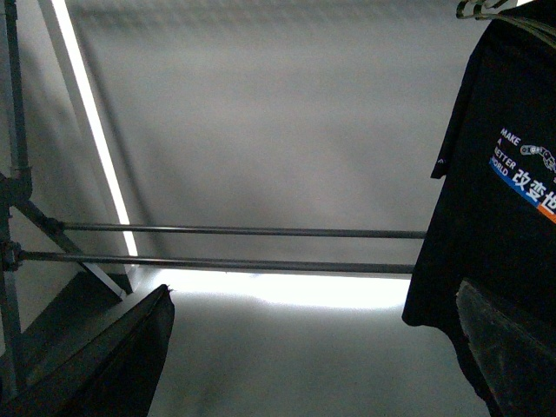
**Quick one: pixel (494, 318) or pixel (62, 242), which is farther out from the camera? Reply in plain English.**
For pixel (62, 242) versus pixel (494, 318), the deeper object is pixel (62, 242).

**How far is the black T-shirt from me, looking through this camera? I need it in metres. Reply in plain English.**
The black T-shirt sits 0.629 meters from the camera.

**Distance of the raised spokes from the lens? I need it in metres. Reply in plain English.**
I can't tell, because I don't see any raised spokes.

